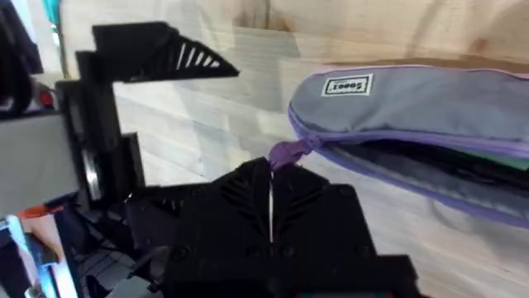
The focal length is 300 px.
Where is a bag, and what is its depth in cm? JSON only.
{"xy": [421, 125], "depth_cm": 19.2}
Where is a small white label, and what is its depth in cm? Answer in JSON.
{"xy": [353, 85], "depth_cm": 24.0}
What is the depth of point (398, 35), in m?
0.261
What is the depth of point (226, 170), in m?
0.441
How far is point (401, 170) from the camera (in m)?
0.220
